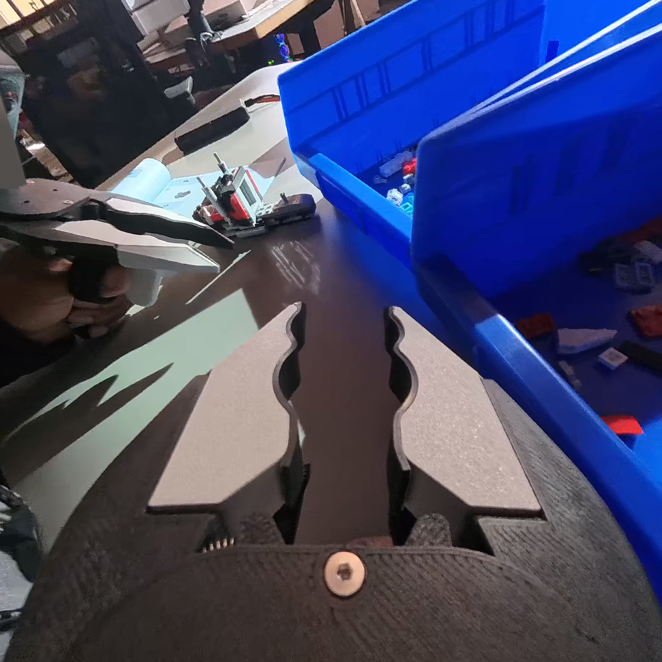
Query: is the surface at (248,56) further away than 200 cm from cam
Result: no
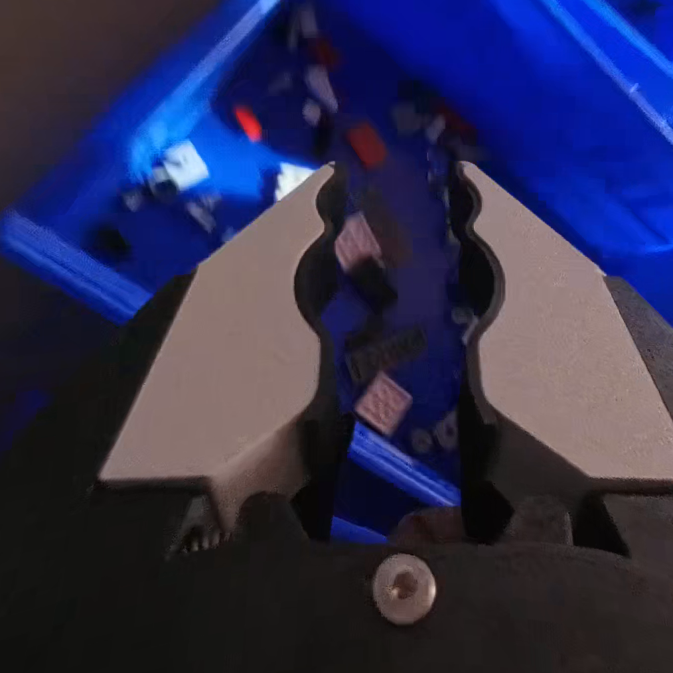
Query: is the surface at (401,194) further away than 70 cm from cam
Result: no
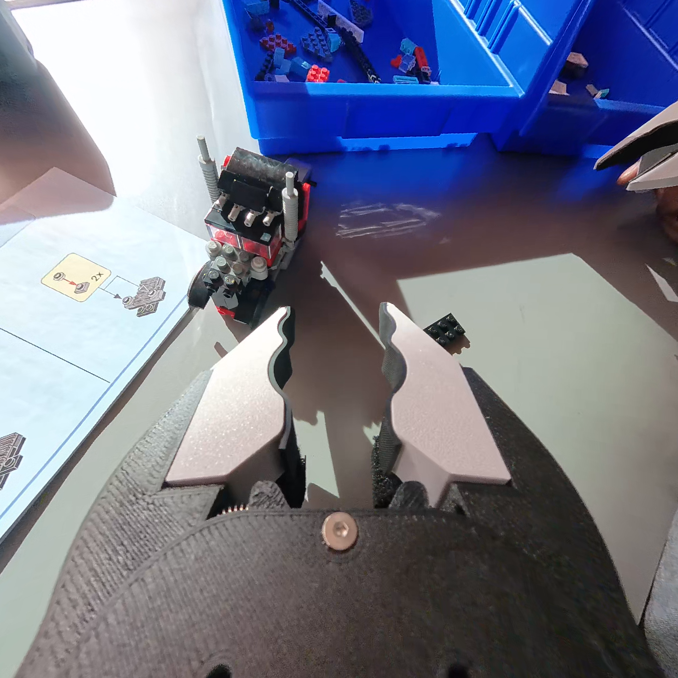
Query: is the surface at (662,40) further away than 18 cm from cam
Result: yes
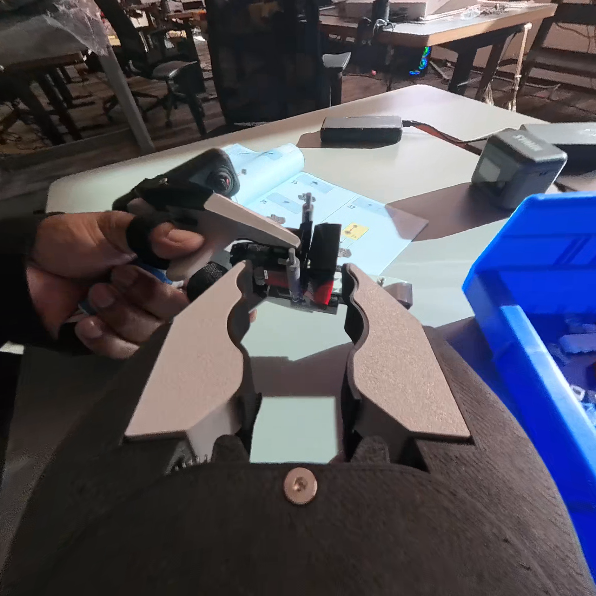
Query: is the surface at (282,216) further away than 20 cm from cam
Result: yes
